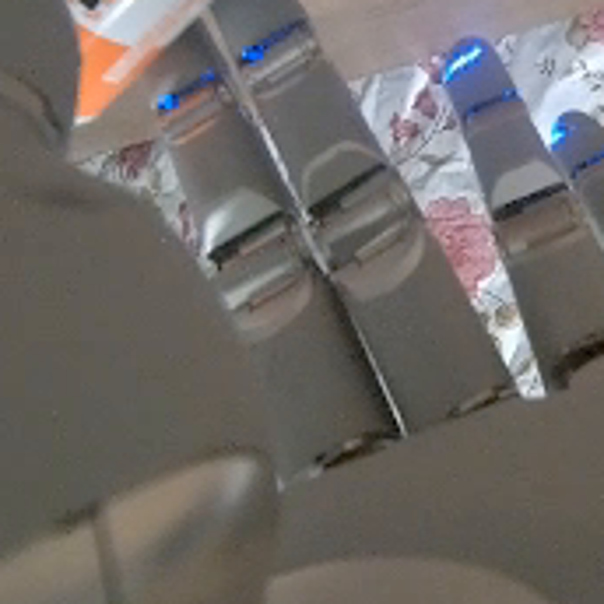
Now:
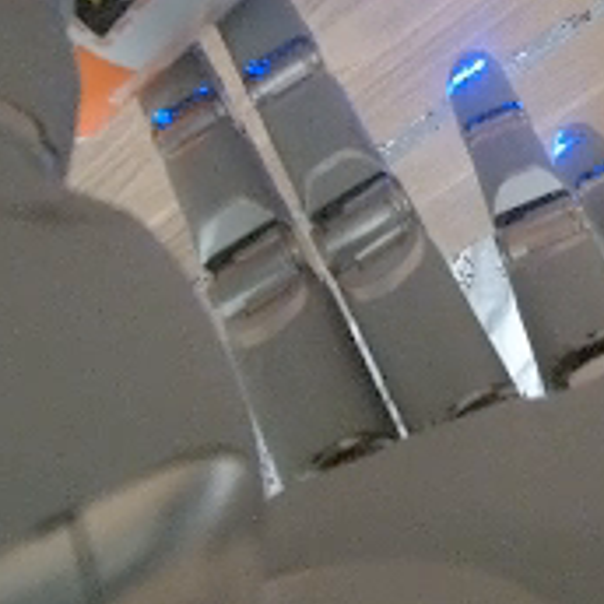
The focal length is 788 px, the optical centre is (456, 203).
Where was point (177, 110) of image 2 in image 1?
moved
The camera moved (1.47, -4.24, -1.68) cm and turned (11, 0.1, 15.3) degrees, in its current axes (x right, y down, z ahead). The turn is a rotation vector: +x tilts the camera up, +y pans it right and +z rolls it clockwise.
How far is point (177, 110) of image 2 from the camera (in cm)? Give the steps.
Match in image 1: it moved, so can't triangulate
Depth by eye ≈ 13.8 cm
